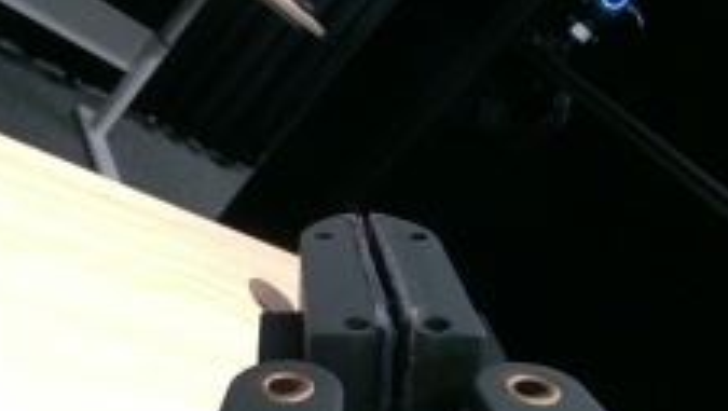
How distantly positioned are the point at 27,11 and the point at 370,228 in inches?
80.42

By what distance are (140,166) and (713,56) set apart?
1618mm

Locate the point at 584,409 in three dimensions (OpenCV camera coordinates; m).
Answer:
(0.021, 0.019, 0.068)

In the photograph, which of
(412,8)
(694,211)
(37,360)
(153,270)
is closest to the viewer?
(37,360)

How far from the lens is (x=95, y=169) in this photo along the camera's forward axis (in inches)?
77.75

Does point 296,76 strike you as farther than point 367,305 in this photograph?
Yes

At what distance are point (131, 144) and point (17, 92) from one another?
1.329ft

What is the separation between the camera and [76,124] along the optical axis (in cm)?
213.1

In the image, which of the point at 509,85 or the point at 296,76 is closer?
the point at 509,85

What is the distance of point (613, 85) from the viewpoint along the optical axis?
1583 millimetres

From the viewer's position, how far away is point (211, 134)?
8.780 feet

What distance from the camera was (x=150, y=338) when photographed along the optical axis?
14.97 inches

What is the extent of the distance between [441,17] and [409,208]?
0.486 m

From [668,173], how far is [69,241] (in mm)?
1248

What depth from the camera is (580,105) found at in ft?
5.329

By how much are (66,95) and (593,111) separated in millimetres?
1640

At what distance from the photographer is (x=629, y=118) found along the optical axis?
1460 mm

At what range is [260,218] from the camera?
69.65 inches

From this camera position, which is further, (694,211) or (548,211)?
(548,211)

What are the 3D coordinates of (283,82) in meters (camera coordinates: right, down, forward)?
(-0.312, -0.465, 2.664)

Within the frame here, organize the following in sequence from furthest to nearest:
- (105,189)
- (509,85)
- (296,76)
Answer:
1. (296,76)
2. (509,85)
3. (105,189)

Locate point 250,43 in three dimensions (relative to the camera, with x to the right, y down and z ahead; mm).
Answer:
(-411, -581, 2518)

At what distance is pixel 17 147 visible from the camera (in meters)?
0.431
